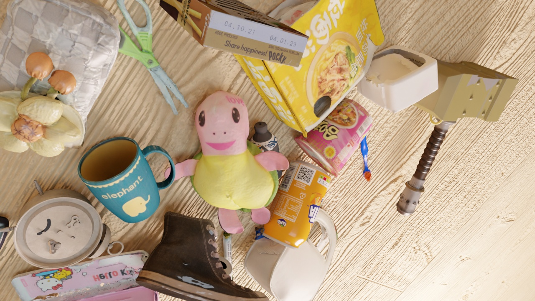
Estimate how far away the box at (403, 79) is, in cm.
61.9
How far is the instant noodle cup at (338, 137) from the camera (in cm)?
65.0
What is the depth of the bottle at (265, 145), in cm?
62.9
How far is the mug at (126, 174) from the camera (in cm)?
53.2
